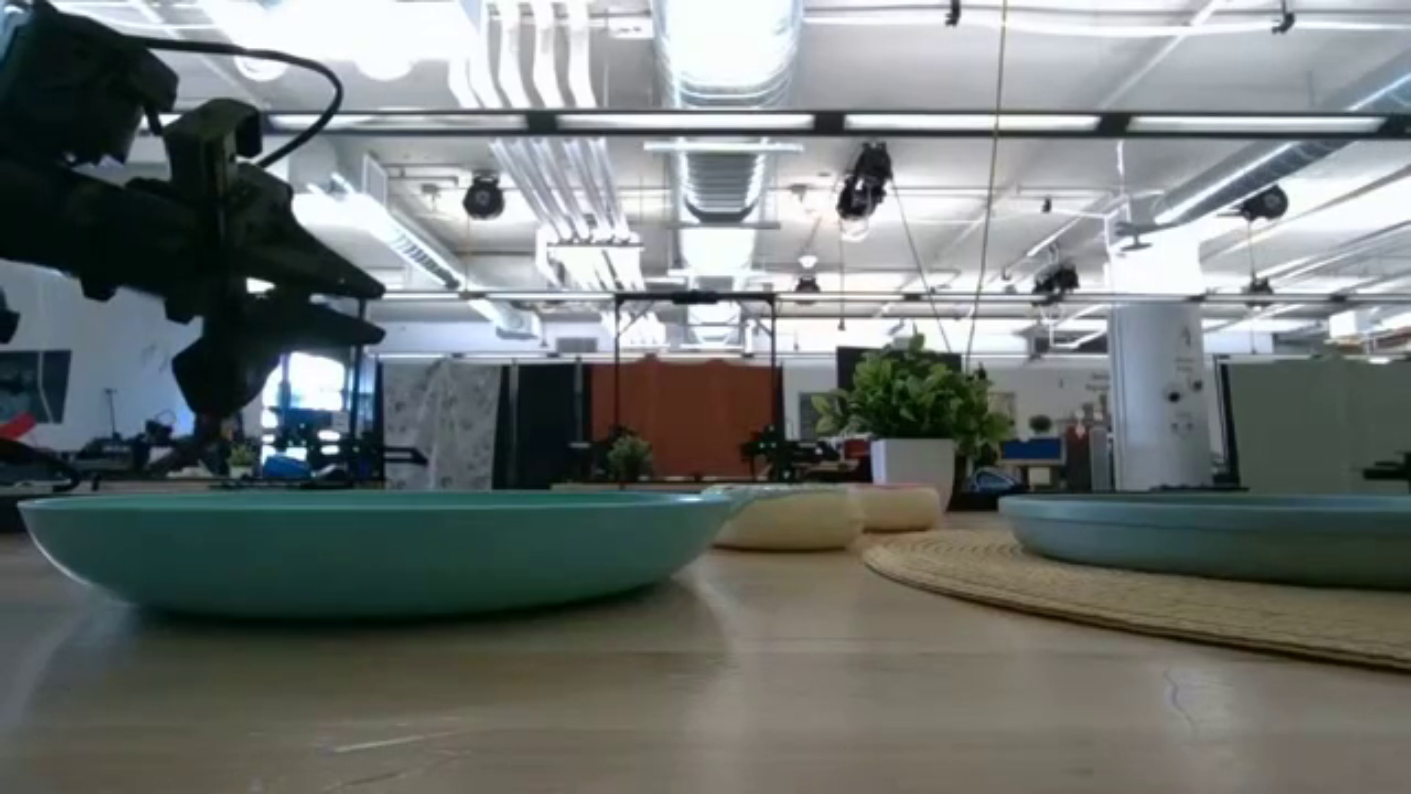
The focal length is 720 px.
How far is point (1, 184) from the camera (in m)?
0.363
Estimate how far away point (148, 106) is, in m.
0.409
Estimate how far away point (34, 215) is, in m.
0.365
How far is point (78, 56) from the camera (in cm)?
37.6
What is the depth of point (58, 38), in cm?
37.4
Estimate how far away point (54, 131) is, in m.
0.380
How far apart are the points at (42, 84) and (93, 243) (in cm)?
8.6
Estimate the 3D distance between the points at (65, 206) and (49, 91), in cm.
6.1
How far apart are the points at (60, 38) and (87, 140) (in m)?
0.050
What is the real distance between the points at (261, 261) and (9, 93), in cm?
15.2
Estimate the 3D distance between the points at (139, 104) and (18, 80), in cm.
4.9
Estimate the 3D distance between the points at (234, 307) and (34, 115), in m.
0.126
